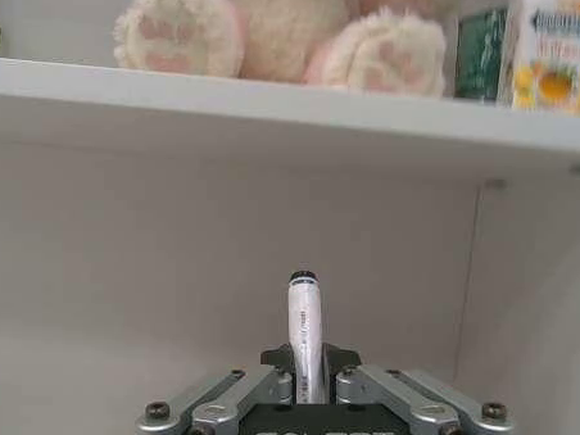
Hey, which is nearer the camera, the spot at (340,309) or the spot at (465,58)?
The spot at (465,58).

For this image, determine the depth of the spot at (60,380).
48.6 cm.

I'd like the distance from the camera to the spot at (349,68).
28.5 cm.

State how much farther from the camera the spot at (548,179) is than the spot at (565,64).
6.7 cm.

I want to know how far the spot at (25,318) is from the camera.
48.7 cm.

